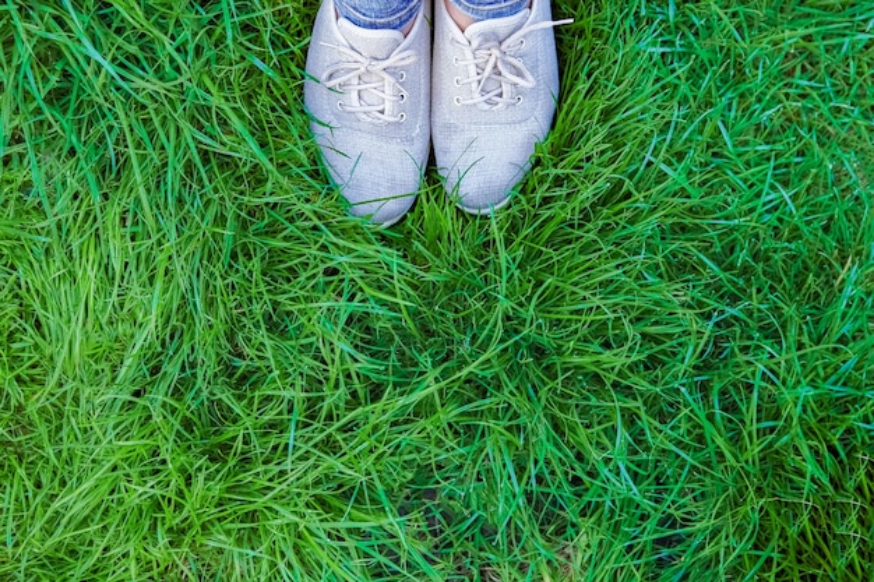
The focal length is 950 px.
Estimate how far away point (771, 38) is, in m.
0.807
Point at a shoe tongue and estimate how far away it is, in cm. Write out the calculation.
Location: (370, 39)
Opposite edges: (337, 27), (400, 45)
Span in the image = √((400 − 337)² + (45 − 27)²) = 66 px
True span ≈ 5.3 cm
Distance = focal length × true span / span in the image = 950 × 5.3 / 66 = 76.3 cm
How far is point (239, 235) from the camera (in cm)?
77.6
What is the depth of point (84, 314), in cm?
76.4
